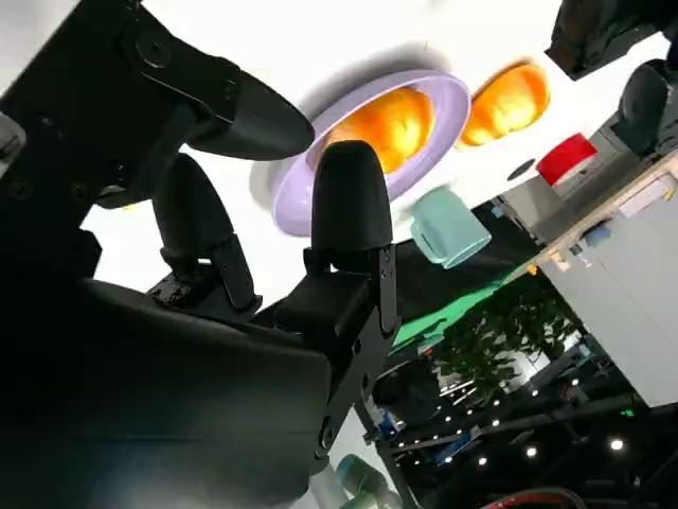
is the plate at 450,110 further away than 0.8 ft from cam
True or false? true
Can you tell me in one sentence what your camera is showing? A black robotic gripper is reaching over a white table that holds a purple oval dish with a shiny orange item in it, another orange item and a light teal mug.
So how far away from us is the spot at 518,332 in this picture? 12.9 ft
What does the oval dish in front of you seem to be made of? It seems to be made of plastic.
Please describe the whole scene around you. The view is tilted, with dark gripper fingers in front of a bright white tabletop holding a purple dish, shiny orange items, a teal mug and a red and white round object. Beyond the table are a grey surface, green foliage and a large dark indoor space dotted with ceiling lights. More black machinery shows at the upper right.
